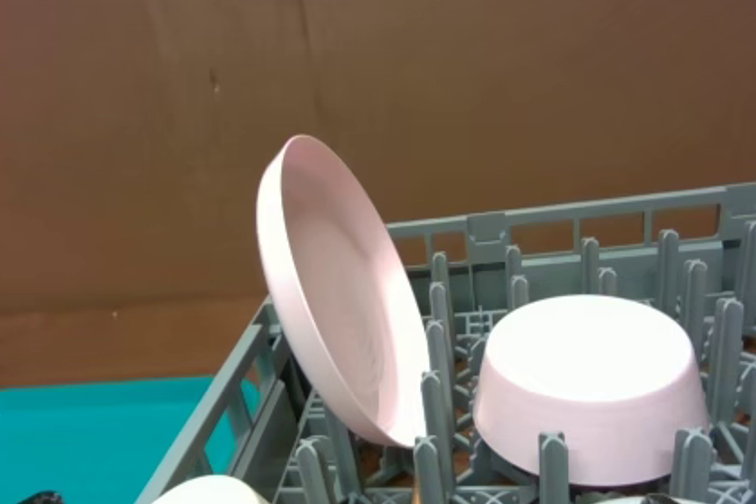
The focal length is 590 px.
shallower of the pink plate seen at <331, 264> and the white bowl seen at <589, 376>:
The white bowl.
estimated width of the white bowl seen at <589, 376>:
10.2 cm.
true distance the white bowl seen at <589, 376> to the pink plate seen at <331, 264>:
15.8 cm.
